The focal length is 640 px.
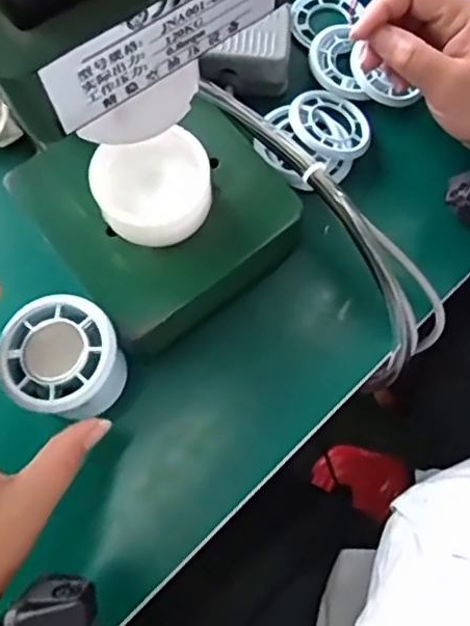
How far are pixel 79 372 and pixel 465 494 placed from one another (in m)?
0.222

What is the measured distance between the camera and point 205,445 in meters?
0.411

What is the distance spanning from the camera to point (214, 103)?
0.375m

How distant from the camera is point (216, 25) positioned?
18.4 cm

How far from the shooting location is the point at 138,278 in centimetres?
34.9

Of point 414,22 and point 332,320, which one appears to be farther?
point 332,320

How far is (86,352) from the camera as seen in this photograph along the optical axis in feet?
1.063

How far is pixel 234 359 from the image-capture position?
1.378 feet

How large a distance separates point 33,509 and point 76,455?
0.028 meters

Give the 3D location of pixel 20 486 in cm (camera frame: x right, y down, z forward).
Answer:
(-9.0, 7.1, 29.2)

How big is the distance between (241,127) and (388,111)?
0.116m

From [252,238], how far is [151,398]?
120mm

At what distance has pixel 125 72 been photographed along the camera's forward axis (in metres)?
0.175

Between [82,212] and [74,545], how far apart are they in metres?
0.180

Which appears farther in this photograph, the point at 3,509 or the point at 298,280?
the point at 298,280

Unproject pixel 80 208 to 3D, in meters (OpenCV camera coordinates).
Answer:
(-0.084, -0.059, 0.359)

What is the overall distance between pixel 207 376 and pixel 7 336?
0.436 ft

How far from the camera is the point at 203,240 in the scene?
1.178ft

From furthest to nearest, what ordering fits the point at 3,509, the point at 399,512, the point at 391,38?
the point at 399,512, the point at 391,38, the point at 3,509

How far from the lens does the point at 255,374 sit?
42.2 cm

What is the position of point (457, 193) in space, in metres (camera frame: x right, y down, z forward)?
(0.128, -0.070, 0.358)

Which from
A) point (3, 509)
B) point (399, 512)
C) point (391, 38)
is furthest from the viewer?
point (399, 512)
